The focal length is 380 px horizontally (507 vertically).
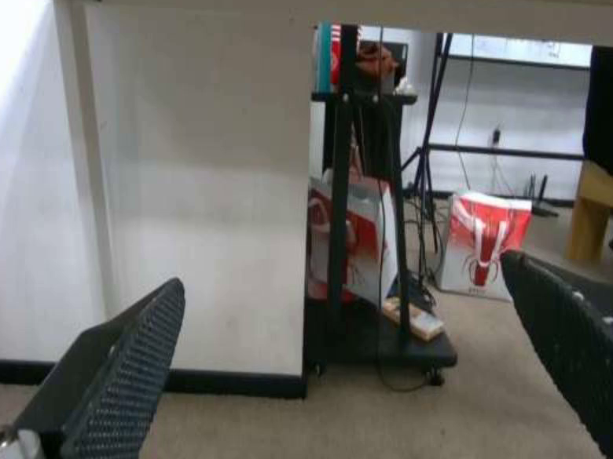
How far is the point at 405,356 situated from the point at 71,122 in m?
0.85

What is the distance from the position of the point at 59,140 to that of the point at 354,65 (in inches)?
25.98

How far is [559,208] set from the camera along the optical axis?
2.92m

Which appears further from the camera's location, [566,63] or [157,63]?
[566,63]

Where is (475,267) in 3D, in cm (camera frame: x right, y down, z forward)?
(65.5, 11.1, 146.5)

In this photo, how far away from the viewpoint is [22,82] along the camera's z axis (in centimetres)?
78.5

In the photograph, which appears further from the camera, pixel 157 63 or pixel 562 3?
pixel 157 63

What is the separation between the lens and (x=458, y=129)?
286.4 cm

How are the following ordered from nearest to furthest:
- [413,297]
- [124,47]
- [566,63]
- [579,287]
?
[579,287] → [124,47] → [413,297] → [566,63]

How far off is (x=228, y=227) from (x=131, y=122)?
0.26m

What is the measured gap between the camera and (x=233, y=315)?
35.51 inches

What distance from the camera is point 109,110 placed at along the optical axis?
0.80 metres

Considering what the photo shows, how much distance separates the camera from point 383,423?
890 millimetres

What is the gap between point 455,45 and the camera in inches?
97.88

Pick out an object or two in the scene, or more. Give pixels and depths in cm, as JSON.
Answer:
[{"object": "black cart", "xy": [372, 335], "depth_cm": 106.5}]

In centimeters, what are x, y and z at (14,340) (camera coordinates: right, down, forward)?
(-70.7, 20.3, 91.6)

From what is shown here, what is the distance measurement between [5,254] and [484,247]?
4.857 feet

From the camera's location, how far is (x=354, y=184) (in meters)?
1.08
